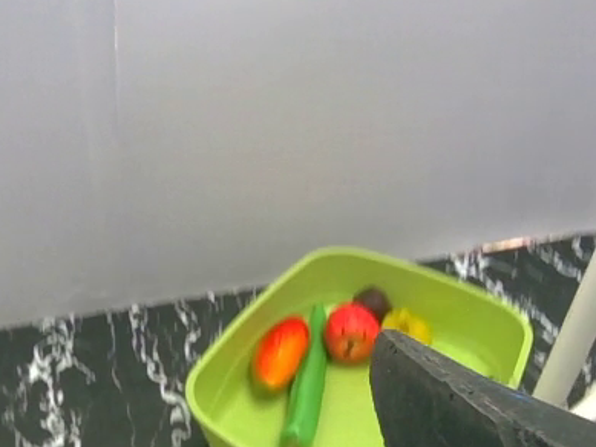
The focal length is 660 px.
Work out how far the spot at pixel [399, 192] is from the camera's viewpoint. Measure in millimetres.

Approximately 941 millimetres.

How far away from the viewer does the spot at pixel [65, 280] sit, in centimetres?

Around 81.0 centimetres.

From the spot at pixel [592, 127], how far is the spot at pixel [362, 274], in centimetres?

Estimated: 40.5 centimetres.

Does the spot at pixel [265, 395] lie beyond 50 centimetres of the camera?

Yes.

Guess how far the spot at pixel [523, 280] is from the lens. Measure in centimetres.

98.2 centimetres, roughly.

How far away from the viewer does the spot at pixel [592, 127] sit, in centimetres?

Around 101.1 centimetres.

